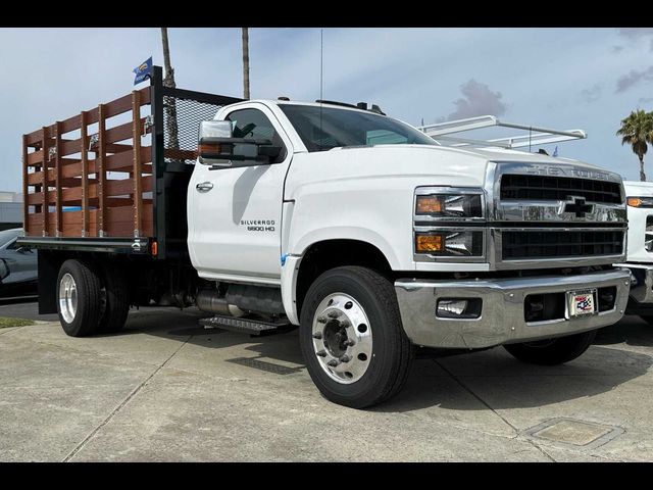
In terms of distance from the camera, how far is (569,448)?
360cm

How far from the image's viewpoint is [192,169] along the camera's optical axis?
6484 millimetres

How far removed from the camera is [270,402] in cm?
457

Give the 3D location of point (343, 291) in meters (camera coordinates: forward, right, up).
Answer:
(4.34, 0.11, -0.30)

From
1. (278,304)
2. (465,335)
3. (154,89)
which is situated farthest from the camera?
(154,89)

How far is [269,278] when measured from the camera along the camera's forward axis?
17.2 ft

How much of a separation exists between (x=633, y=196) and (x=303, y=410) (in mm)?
3679

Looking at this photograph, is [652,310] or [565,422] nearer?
[565,422]

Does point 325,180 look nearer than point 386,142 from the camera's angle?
Yes

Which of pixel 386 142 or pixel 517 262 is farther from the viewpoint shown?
pixel 386 142

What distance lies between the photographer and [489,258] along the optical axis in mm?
3916

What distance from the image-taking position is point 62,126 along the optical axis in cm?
786

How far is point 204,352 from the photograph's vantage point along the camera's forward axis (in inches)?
256

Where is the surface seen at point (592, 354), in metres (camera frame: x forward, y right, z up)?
(6.20, 2.45, -1.01)

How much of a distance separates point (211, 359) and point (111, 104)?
9.32 ft

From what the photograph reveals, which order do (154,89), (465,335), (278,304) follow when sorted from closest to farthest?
1. (465,335)
2. (278,304)
3. (154,89)

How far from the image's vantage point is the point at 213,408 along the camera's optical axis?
441 centimetres

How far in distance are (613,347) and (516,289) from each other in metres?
3.22

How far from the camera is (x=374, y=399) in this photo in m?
4.20

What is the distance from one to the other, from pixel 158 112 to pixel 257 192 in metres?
1.70

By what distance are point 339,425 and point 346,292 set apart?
830 mm

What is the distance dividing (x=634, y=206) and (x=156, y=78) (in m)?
4.52

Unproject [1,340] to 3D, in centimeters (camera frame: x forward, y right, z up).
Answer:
(735, -355, -104)
